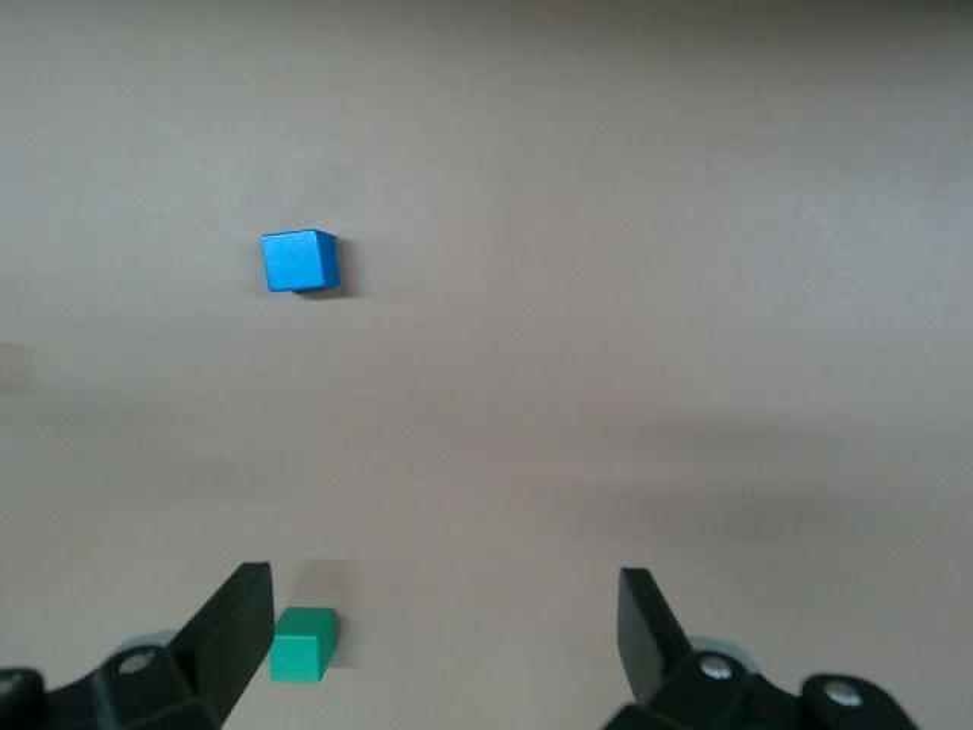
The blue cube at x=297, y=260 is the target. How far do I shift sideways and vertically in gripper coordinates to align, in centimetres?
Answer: It's 15.0 centimetres left and 11.0 centimetres up in the gripper's frame.
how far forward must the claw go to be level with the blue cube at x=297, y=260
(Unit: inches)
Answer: 13.8 inches.
